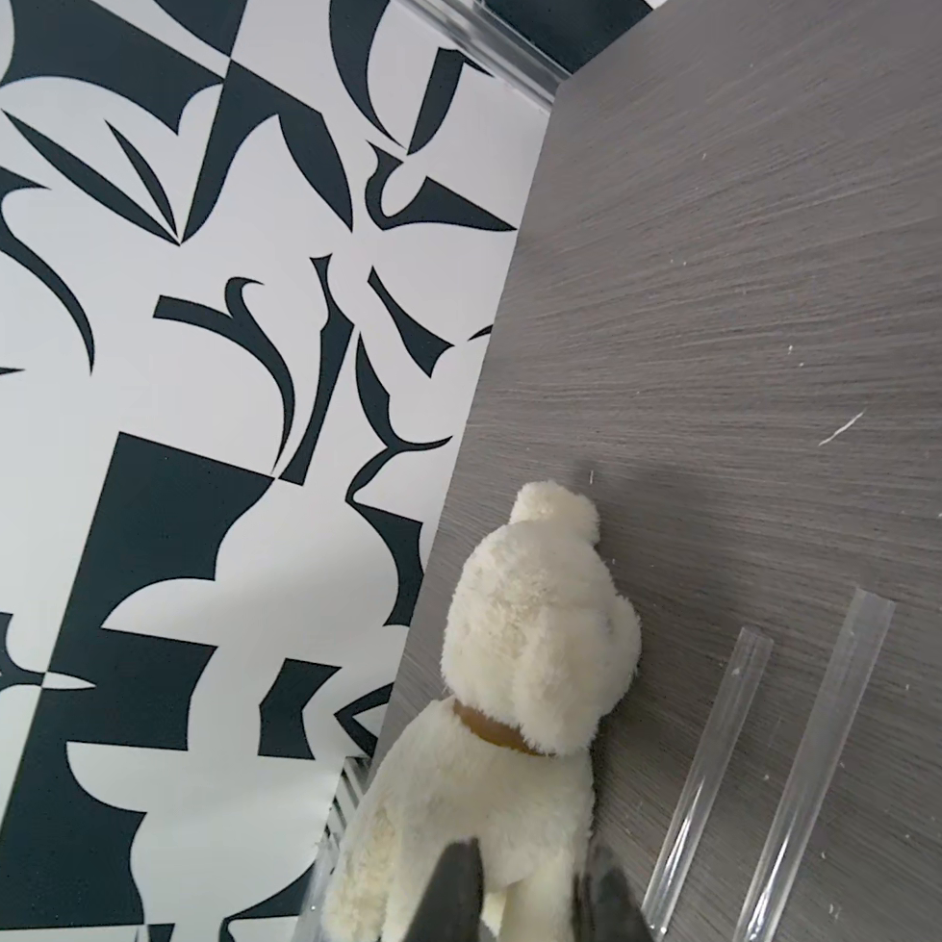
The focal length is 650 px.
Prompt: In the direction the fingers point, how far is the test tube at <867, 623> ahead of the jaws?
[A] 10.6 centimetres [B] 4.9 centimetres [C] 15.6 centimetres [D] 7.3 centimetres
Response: [C]

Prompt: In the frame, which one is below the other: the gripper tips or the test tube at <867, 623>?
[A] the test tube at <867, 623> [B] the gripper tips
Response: [B]

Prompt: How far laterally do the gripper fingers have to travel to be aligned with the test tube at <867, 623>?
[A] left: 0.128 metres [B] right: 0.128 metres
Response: [B]

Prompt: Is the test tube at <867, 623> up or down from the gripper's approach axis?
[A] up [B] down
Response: [B]

